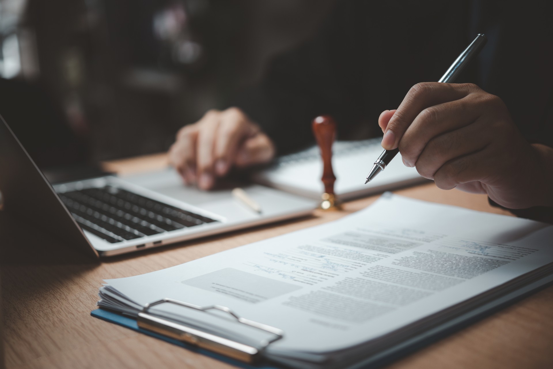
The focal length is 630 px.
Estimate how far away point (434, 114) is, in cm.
45.8
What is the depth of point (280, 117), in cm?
95.1
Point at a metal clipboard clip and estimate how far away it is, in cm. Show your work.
Position in the image: (205, 336)
Edge pixels: (138, 316), (281, 337)
Apparent span = √((281 − 138)² + (337 − 316)²) = 145 px
Actual span ≈ 8.8 cm
Distance from the camera = focal length × actual span ÷ apparent span = 630 × 8.8 ÷ 145 = 38.2 cm
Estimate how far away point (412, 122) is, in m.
0.469
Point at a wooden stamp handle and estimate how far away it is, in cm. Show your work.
Position in the image: (325, 148)
Edge pixels: (323, 115), (329, 193)
Apparent span = √((329 − 323)² + (193 − 115)²) = 78 px
Actual span ≈ 8.1 cm
Distance from the camera = focal length × actual span ÷ apparent span = 630 × 8.1 ÷ 78 = 65.4 cm
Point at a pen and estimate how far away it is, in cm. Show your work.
Position in the image: (444, 79)
Edge pixels: (365, 183), (483, 34)
Apparent span = √((483 − 365)² + (183 − 34)²) = 190 px
Actual span ≈ 14.9 cm
Distance from the camera = focal length × actual span ÷ apparent span = 630 × 14.9 ÷ 190 = 49.4 cm
